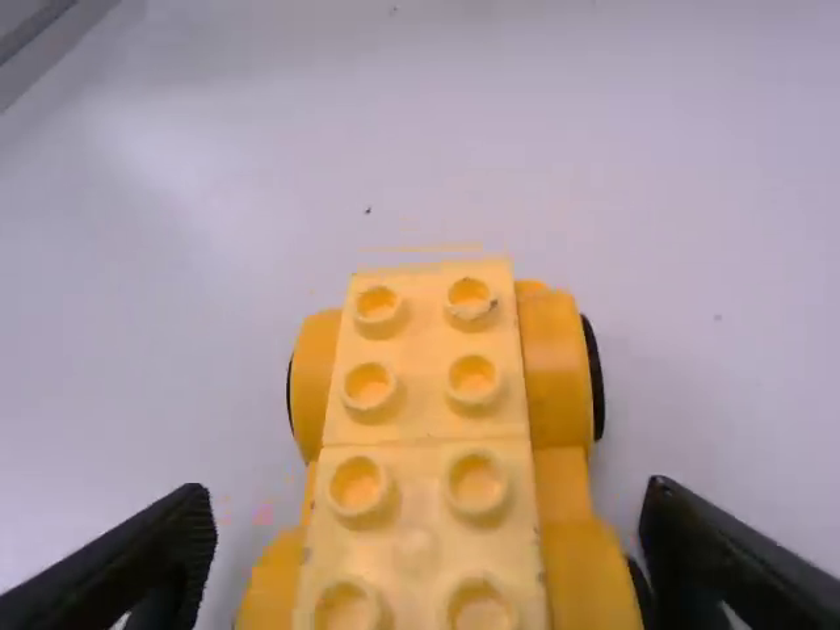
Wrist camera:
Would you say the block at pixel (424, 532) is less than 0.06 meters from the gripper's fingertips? Yes.
